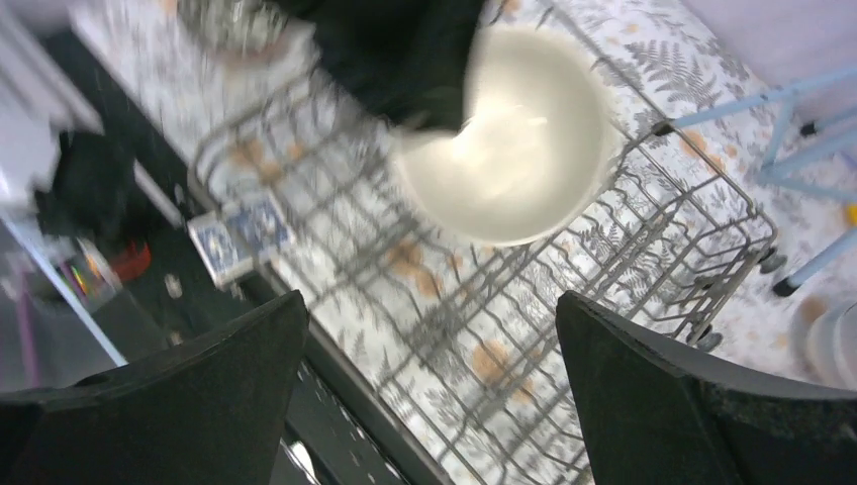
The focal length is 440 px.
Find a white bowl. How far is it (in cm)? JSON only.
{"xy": [504, 181], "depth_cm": 27.9}
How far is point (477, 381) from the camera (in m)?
0.464
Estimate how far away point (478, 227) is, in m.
0.253
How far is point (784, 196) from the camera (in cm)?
59.3
